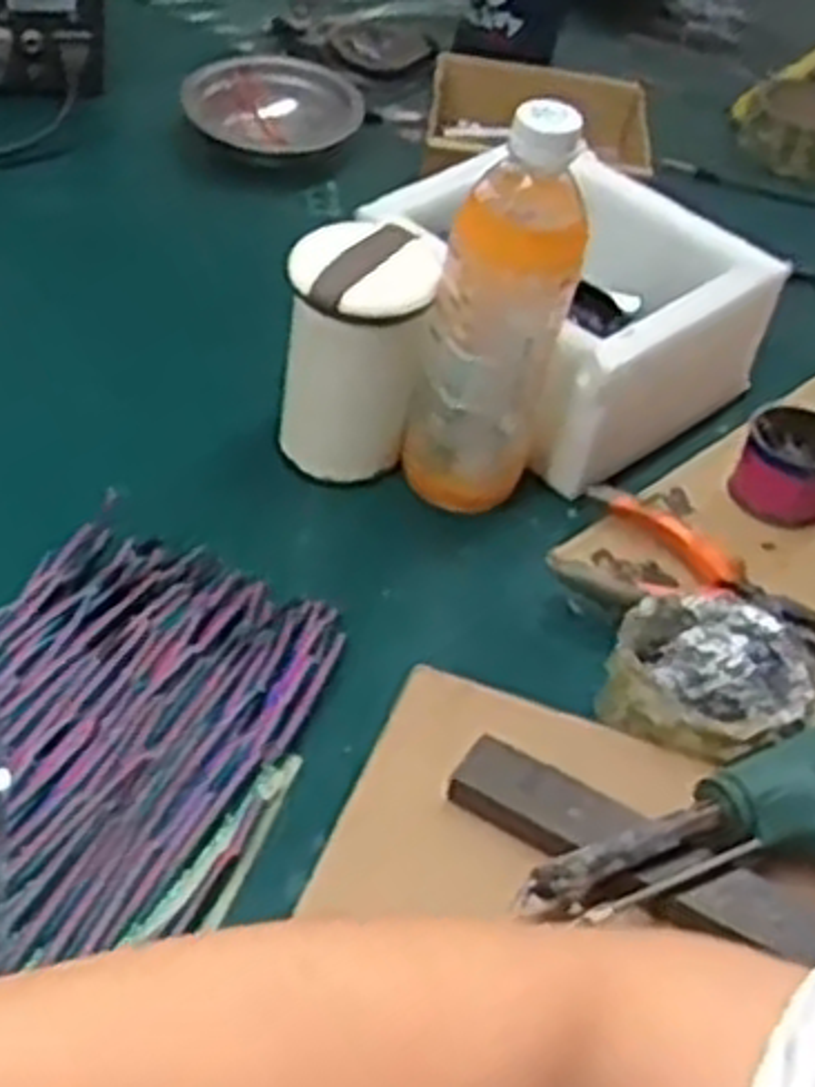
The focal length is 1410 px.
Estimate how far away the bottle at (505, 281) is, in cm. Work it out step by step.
Opposite edges: (553, 99), (457, 514)
Actual span ≈ 20.8 cm
Apparent span = √((553 - 457)² + (514 - 99)²) = 426 px
Distance from the camera = focal length · actual span / apparent span = 1410 · 20.8 / 426 = 68.8 cm
